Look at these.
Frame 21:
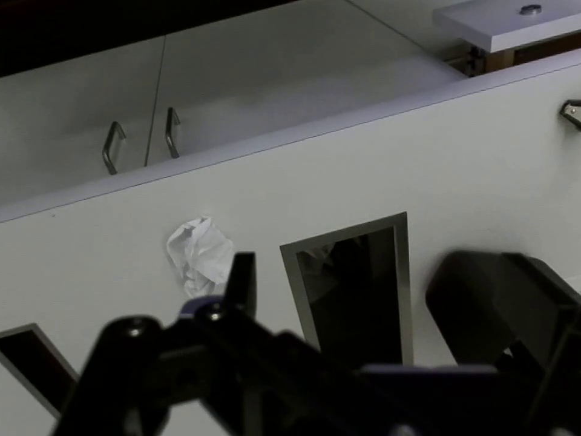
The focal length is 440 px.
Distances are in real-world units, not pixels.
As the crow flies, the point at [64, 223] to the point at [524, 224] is 575 mm.
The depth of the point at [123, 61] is 962 mm.
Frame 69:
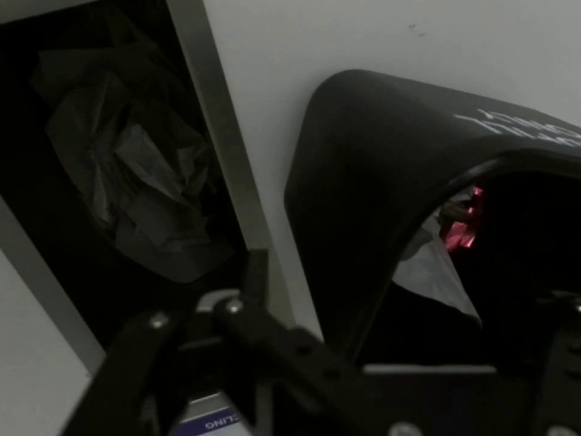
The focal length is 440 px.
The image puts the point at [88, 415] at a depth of 81 mm.
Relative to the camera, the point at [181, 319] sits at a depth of 112 mm.
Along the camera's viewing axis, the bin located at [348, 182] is 176 mm out.
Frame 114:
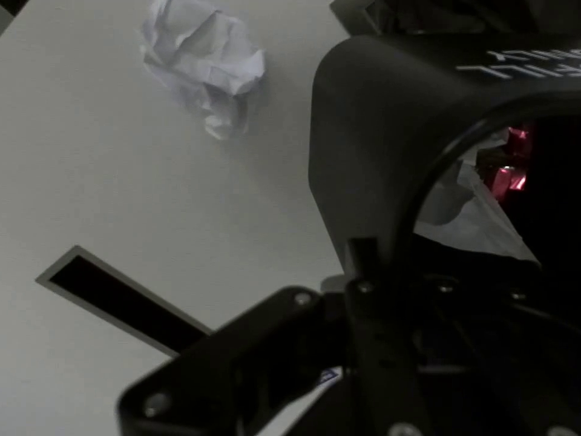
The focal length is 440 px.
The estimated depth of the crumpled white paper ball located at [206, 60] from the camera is 286 mm.
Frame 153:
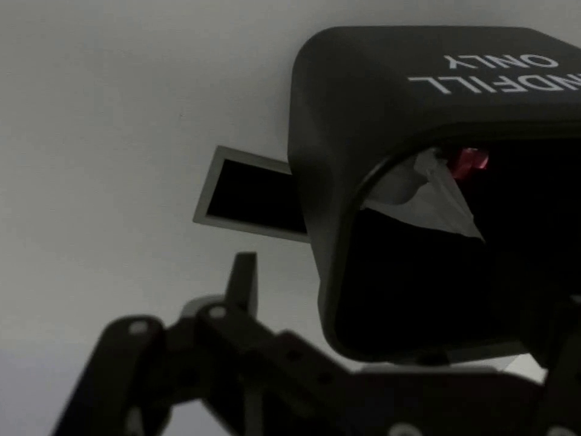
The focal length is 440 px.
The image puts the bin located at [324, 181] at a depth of 207 mm.
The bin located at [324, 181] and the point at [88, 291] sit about 264 mm from each other.
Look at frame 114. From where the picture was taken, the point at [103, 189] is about 385 mm away.
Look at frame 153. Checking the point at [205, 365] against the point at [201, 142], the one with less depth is the point at [205, 365].
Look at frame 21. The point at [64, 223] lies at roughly 472 mm from the camera.
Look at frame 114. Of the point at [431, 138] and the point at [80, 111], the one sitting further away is the point at [80, 111].
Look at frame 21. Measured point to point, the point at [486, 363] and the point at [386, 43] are 524 mm apart.
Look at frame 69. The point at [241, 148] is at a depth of 277 mm.
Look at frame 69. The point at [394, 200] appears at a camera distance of 138 mm.
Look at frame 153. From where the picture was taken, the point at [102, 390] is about 87 mm away.
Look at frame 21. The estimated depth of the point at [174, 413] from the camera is 703 mm.
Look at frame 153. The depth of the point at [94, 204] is 323 mm.
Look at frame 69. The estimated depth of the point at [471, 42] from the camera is 274 mm.
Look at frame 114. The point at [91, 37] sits 307 mm from the camera.
